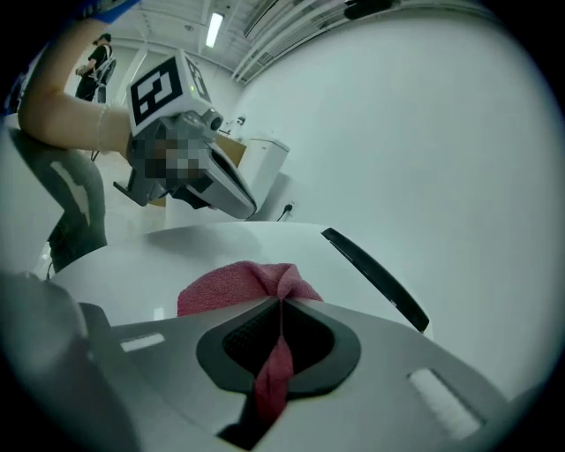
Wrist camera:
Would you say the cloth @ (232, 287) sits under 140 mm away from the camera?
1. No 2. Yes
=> 2
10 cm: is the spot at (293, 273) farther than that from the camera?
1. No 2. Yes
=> 2
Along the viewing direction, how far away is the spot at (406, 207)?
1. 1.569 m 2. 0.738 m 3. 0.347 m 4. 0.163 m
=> 3
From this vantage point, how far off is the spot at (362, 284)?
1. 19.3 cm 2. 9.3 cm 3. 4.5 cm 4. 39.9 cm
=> 1
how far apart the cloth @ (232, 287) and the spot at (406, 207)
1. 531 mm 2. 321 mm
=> 1
